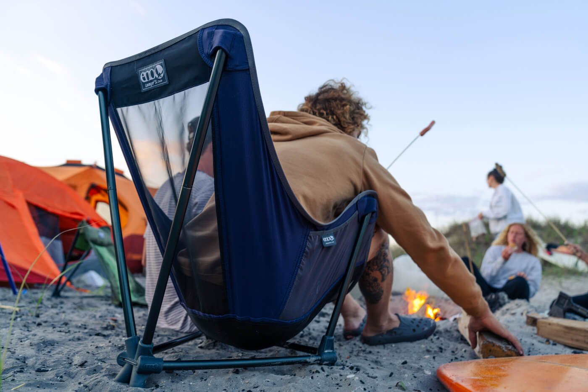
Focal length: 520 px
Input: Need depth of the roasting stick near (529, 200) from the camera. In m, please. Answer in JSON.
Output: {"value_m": 3.71}
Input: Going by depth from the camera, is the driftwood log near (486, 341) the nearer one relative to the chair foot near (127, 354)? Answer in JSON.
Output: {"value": false}
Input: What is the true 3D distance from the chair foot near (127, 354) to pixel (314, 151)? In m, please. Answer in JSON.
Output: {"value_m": 0.66}
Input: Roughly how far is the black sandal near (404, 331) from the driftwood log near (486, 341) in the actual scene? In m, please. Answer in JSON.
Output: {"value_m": 0.28}
